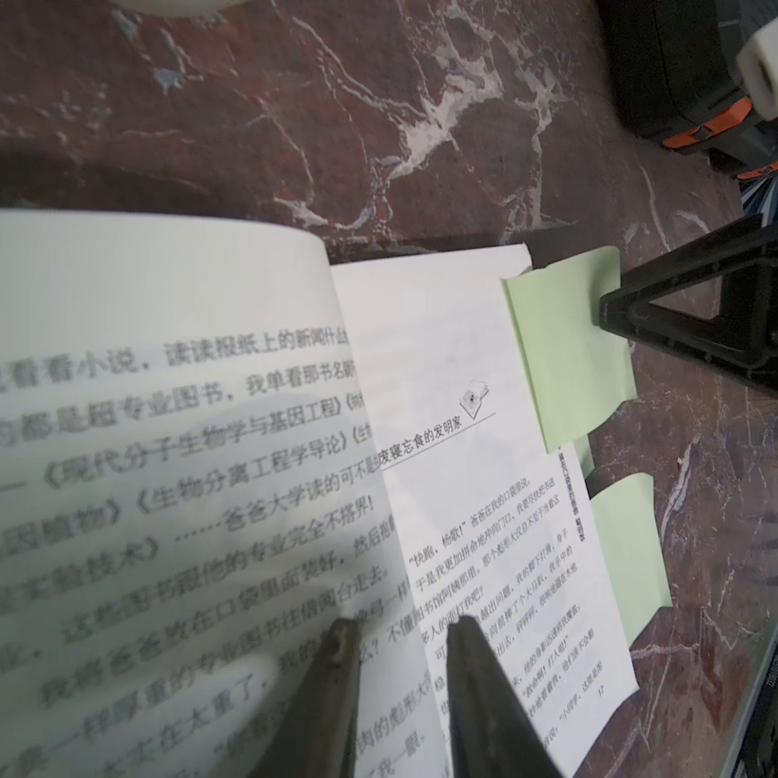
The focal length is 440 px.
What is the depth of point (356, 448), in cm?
10.6
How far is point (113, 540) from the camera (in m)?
0.07
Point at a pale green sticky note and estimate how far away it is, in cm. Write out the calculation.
Pixel: (577, 360)
Edges: (560, 261), (600, 423)
Apparent span = √((600 - 560)² + (423 - 261)²) = 167 px
Real span ≈ 7.9 cm
Distance = focal length × real span / apparent span = 440 × 7.9 / 167 = 20.8 cm
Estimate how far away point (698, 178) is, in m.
0.44
